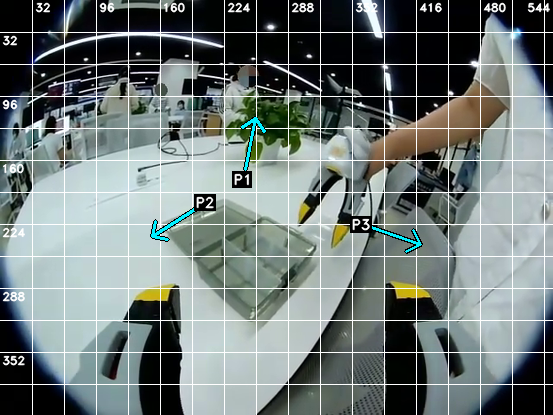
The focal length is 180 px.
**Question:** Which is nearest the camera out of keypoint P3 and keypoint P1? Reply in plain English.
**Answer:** Should be keypoint P3.

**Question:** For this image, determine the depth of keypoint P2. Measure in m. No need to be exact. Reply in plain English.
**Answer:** I'd say 0.29 metres.

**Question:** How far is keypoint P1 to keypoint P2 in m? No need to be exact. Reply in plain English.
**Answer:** 0.58 metres

